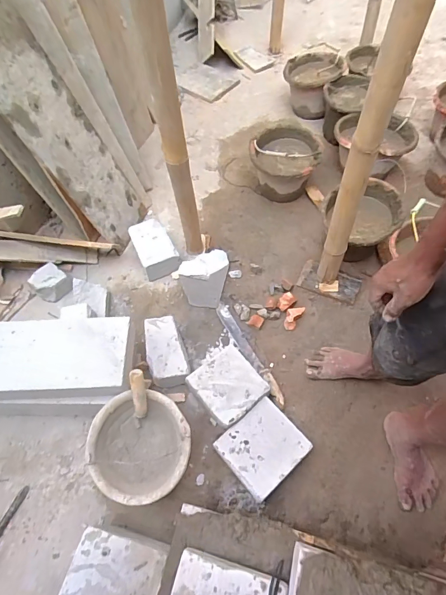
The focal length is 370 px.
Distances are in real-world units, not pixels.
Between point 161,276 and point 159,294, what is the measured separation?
0.078 meters

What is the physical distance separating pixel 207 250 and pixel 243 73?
1.419 metres

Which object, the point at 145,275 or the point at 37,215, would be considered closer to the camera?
the point at 145,275

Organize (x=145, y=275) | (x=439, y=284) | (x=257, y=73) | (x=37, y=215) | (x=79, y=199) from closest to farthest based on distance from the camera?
(x=439, y=284) → (x=79, y=199) → (x=145, y=275) → (x=37, y=215) → (x=257, y=73)

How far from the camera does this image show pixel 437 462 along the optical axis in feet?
3.409

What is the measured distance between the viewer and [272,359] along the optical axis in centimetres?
121.1

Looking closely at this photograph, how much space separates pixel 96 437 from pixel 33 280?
0.694m

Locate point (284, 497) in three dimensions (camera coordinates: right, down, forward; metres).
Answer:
(0.167, 0.543, 0.990)

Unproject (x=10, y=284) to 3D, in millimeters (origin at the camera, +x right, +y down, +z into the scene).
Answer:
(-831, -50, 1432)

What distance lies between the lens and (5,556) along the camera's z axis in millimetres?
974

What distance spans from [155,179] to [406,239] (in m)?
1.097

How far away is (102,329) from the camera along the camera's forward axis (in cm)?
103.4

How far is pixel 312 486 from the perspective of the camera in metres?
1.009

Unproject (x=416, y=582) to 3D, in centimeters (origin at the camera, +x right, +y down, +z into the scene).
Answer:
(27.8, 41.0, 52.5)

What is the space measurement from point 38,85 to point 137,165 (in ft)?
1.733

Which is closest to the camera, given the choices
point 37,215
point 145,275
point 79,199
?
point 79,199

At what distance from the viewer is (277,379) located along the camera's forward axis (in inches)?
46.21

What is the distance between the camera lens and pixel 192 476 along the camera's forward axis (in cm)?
103.2

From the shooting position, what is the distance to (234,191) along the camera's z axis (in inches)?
64.20

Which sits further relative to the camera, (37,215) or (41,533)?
(37,215)

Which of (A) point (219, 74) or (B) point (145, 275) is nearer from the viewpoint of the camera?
(B) point (145, 275)

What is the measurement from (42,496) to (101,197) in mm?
993

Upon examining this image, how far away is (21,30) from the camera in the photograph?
3.493 ft
